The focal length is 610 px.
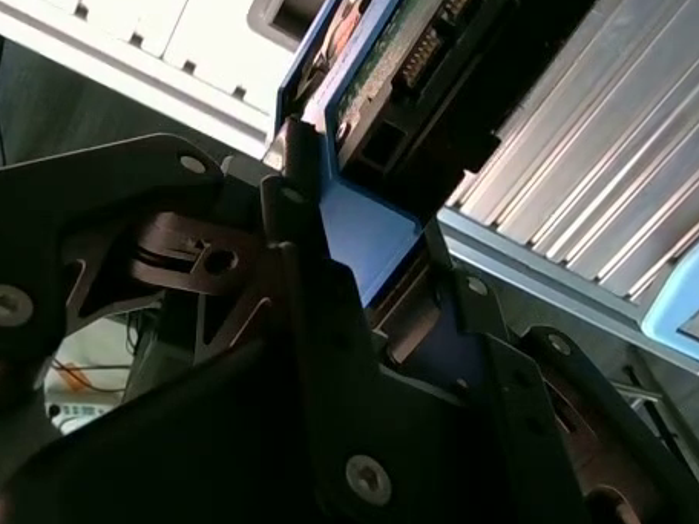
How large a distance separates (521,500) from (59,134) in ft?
4.347

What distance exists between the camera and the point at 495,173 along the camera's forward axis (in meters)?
0.485

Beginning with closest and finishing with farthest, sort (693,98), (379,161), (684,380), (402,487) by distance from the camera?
(402,487)
(379,161)
(693,98)
(684,380)

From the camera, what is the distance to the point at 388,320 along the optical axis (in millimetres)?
136

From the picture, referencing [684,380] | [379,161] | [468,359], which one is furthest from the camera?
[684,380]

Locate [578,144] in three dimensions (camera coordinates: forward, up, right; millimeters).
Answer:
(478, 91, 177)

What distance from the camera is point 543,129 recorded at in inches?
18.40

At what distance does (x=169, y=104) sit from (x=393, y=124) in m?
0.345

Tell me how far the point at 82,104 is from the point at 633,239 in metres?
1.057

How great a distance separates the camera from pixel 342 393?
7.6 centimetres

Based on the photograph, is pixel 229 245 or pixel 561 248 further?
pixel 561 248

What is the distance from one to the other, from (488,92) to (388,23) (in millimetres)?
41

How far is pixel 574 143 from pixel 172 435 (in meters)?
0.468

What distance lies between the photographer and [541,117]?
0.461 meters

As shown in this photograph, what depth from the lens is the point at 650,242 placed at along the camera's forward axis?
53.9 cm

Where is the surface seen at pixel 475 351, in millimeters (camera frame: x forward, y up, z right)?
(102, -15, 21)

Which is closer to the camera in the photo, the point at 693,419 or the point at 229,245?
the point at 229,245

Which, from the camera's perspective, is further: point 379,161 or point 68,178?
point 379,161

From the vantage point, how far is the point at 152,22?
393 millimetres

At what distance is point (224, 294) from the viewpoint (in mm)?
110

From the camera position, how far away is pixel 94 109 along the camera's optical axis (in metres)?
1.187

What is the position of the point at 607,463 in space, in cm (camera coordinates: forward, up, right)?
(10.6, -3.4, 4.3)
